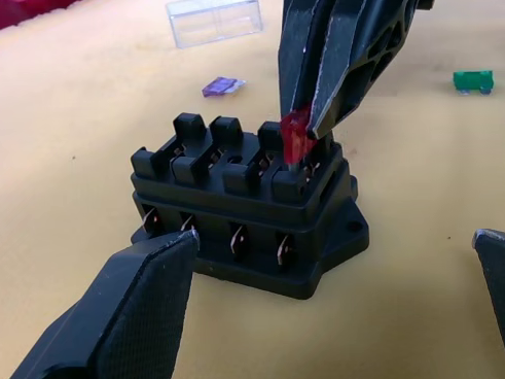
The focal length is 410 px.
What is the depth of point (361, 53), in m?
0.102
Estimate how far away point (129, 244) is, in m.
0.146
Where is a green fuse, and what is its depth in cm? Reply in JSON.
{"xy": [466, 80], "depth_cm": 20.2}
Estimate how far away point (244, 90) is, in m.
0.231
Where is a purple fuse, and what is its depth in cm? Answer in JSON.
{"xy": [221, 85], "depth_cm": 23.2}
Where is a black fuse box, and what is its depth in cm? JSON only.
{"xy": [274, 227], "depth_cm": 11.6}
